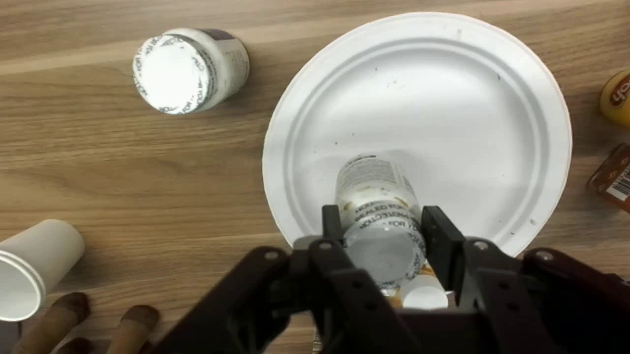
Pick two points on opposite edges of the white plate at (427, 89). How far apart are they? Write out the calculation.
True size ≈ 20.5 cm
Edge pixels: (270, 123), (570, 138)
Size in pixels = sqrt((570 - 270)^2 + (138 - 123)^2) = 300 px
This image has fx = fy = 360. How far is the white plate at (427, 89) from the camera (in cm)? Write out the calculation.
Depth = focal length * true size / size in pixels = 360 * 20.5 / 300 = 24.6 cm
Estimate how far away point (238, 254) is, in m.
0.32
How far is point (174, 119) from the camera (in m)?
0.28
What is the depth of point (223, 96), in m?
0.21
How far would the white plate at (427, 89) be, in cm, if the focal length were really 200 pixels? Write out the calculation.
Depth = focal length * true size / size in pixels = 200 * 20.5 / 300 = 13.7 cm
